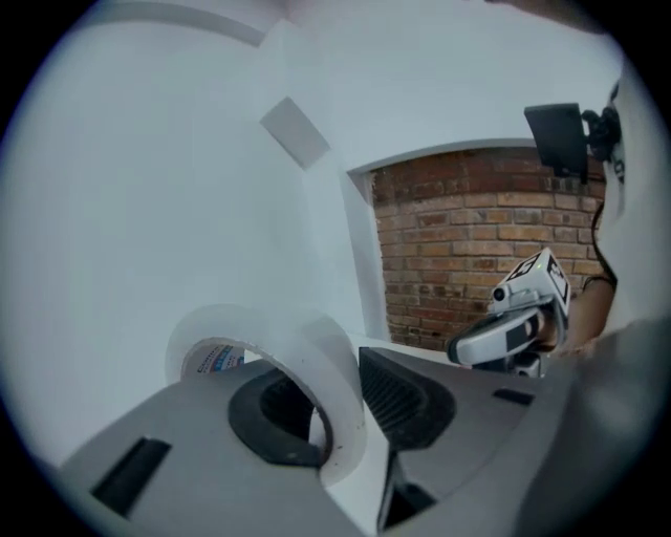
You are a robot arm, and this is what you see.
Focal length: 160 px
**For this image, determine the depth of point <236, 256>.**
0.405 metres.

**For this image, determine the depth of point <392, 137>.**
0.422 metres.

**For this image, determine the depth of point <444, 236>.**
0.565 metres.

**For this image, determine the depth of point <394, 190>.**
0.625 metres.

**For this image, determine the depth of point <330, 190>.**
0.563 metres.

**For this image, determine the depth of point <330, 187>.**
0.558 metres.

